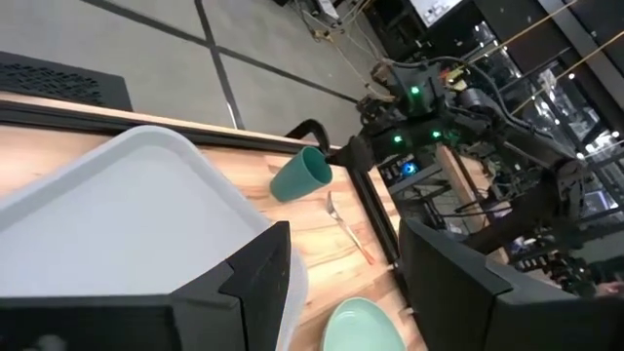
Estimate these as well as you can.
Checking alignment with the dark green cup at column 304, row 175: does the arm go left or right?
For alignment with the dark green cup at column 304, row 175, the direction of travel is left.
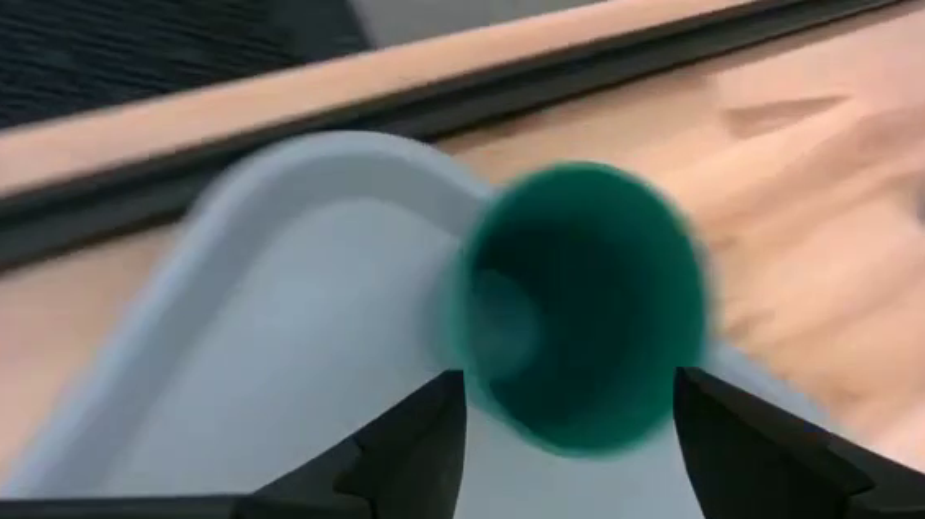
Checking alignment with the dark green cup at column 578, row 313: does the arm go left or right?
For alignment with the dark green cup at column 578, row 313, the direction of travel is right.
